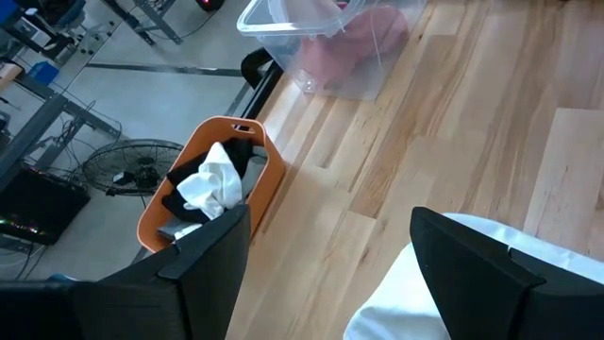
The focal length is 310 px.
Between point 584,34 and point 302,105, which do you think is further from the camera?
point 302,105

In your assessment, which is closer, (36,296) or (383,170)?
(36,296)

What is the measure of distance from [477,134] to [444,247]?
0.998ft

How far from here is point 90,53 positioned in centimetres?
437.9

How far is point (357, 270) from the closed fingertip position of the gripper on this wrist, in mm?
241

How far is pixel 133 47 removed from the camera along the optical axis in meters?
3.80

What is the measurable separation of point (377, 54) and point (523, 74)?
173 mm

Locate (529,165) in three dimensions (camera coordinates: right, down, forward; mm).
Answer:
(224, -7, 300)

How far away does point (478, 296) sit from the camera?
72 mm

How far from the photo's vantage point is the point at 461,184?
322mm

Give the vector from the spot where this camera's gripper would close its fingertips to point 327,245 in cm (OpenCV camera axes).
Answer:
(1.8, 6.6, 25.0)

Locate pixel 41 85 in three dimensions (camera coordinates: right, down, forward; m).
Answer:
(-2.114, -0.698, 2.427)

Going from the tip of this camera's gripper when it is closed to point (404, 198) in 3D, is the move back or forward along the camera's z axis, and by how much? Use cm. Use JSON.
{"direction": "forward", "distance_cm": 23.4}

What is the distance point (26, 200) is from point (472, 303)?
2905 millimetres

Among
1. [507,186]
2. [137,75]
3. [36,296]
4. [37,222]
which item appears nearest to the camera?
[36,296]

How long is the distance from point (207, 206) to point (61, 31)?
5468mm

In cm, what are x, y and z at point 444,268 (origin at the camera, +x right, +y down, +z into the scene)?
(3.9, 2.7, 8.6)

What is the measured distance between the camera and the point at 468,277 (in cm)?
7.6

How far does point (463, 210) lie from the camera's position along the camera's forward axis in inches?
12.14

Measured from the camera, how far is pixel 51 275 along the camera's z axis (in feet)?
7.10

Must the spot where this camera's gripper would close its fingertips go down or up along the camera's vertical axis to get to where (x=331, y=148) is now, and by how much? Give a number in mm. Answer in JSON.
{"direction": "up", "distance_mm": 52}

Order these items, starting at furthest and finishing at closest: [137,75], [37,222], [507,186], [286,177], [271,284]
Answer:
[137,75] > [37,222] > [286,177] > [271,284] > [507,186]

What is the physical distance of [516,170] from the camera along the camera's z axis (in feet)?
0.99

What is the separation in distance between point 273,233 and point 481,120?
28.7 cm

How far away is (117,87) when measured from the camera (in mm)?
3385

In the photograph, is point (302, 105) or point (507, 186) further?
point (302, 105)

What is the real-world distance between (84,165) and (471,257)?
1.85m
